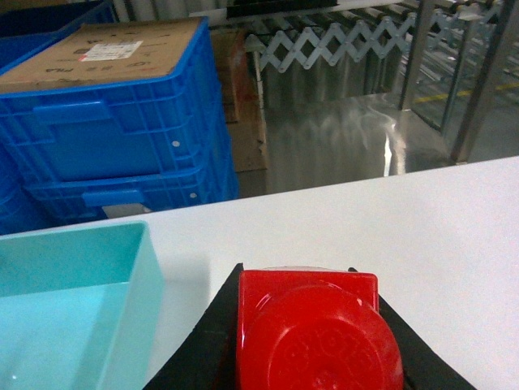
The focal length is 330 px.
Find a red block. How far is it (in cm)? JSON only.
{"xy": [312, 333], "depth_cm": 6.1}
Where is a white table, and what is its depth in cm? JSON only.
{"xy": [405, 236], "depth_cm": 46.4}
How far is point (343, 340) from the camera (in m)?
0.060
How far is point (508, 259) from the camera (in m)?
0.419
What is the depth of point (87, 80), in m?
0.482
